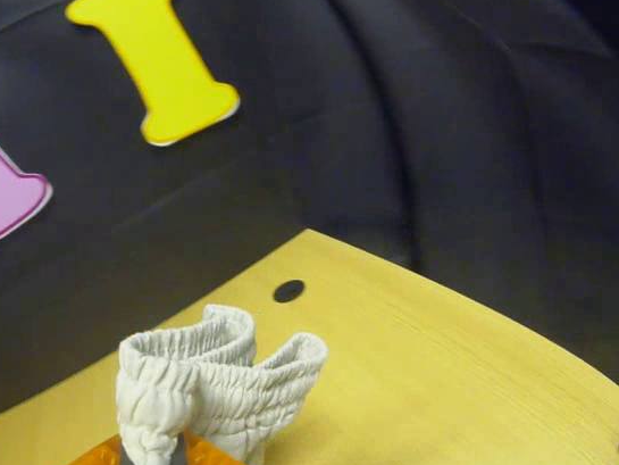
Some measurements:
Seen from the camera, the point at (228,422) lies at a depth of 0.14 meters.
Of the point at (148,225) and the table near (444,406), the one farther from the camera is the point at (148,225).
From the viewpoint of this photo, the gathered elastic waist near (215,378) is 0.13 meters away.
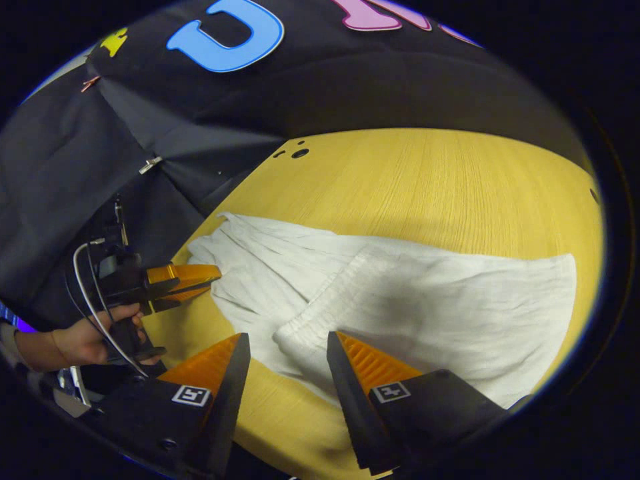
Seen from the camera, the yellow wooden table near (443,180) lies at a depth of 0.30 meters.
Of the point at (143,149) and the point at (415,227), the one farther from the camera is the point at (143,149).
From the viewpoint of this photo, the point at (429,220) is 0.26 meters away.
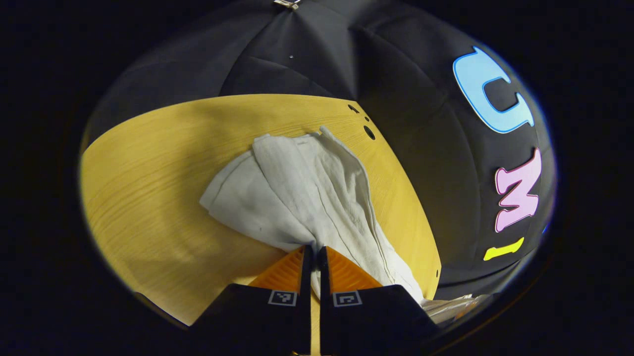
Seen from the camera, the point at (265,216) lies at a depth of 0.13 meters.
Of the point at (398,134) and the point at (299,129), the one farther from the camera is the point at (398,134).
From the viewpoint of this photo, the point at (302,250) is 0.12 meters away.
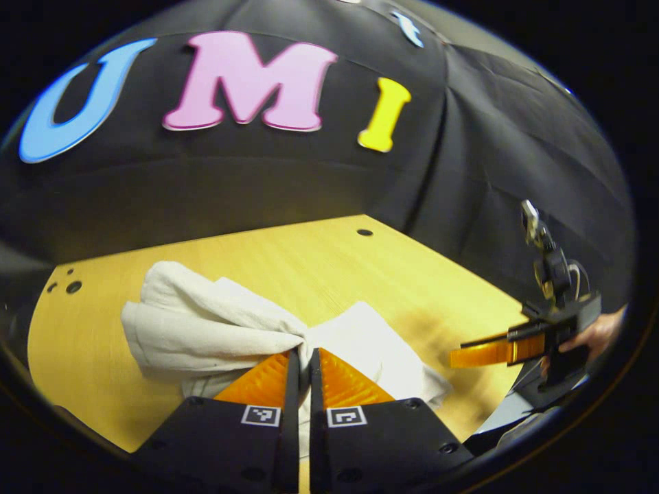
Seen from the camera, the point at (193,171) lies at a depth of 0.34 meters.
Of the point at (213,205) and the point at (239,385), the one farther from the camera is the point at (213,205).
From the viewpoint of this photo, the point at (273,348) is 0.12 meters away.
